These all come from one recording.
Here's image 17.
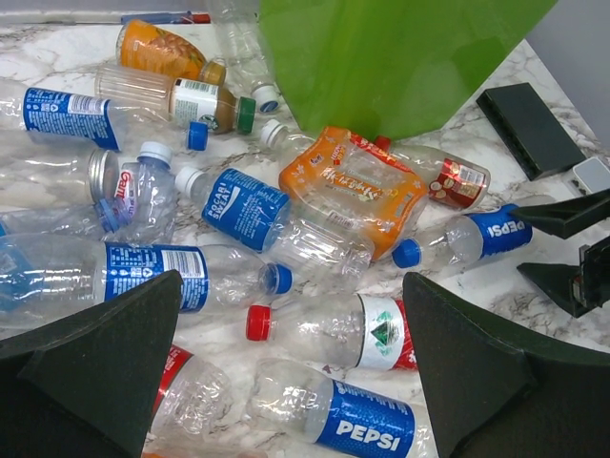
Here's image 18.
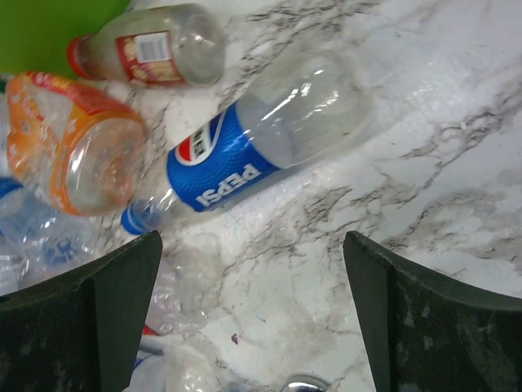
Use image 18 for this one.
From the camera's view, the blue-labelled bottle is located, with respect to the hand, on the left.
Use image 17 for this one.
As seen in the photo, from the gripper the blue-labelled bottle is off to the right.
